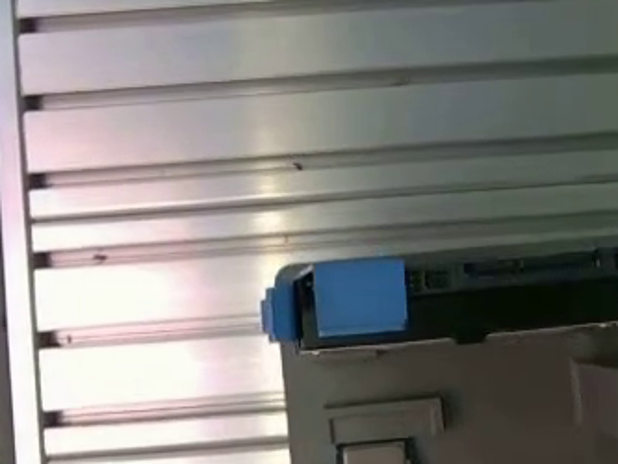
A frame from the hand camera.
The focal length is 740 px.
How far is the point at [526, 281] from me, looking through this camera in centimeters? Leave out the unit.
Answer:
20.9
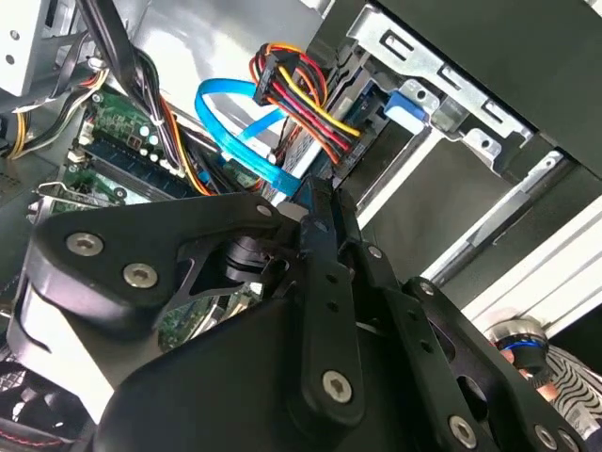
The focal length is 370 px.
How far is the point at [245, 109] from me, looking through this camera in centimeters? Leave out the unit.
Answer:
30.9
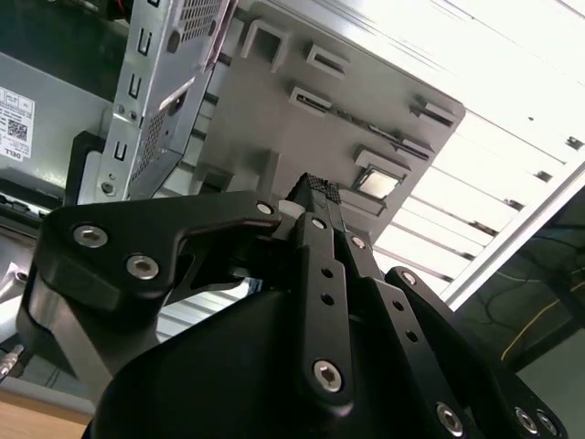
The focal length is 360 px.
How far is the point at [341, 339] from me, looking through this camera in centimeters? Leave out the unit.
Answer:
7.6
